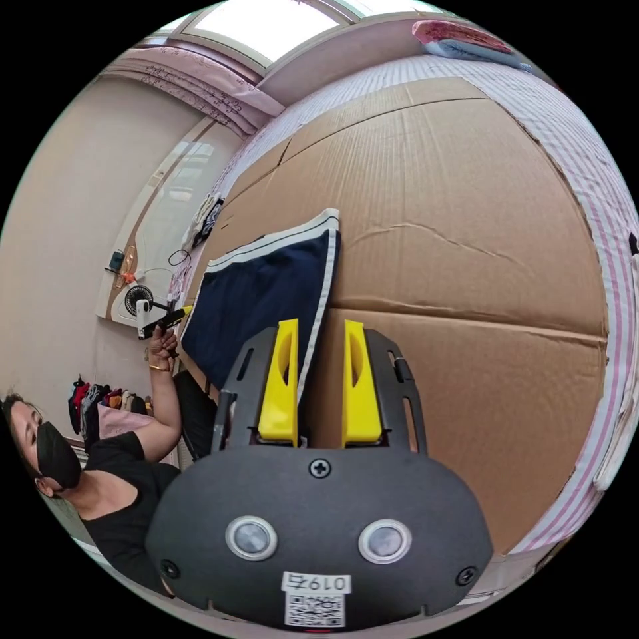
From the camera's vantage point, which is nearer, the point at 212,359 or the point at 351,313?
the point at 351,313

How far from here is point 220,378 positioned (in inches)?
25.85

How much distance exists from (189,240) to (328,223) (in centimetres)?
221.5

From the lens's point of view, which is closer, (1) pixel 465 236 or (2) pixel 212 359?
(1) pixel 465 236

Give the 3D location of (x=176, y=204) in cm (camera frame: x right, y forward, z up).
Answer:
(-229.4, 202.2, 191.7)

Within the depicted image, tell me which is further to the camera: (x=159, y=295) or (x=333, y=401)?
(x=159, y=295)

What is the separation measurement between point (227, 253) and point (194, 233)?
130.2 cm

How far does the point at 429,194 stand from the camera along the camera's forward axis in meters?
0.318

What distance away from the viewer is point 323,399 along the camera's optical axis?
40.5cm

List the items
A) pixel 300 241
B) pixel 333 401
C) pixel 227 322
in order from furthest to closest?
pixel 227 322, pixel 300 241, pixel 333 401

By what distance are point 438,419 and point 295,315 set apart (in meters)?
0.381

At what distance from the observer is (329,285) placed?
41.5 cm

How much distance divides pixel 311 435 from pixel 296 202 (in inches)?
31.52

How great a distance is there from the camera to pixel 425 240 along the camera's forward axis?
317mm

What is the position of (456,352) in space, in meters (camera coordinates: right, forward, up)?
(0.220, 0.256, -0.043)

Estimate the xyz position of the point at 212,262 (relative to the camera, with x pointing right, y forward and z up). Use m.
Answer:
(-0.701, 1.036, 0.408)

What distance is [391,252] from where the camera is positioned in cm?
36.1

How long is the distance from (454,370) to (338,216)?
479 millimetres

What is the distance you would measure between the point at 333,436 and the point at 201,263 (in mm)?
1672

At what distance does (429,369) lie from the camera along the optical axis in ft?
0.923

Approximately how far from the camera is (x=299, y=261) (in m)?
0.489

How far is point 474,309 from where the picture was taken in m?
0.246

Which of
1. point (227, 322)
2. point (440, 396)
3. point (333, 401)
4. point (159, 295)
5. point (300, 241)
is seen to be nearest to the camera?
point (440, 396)
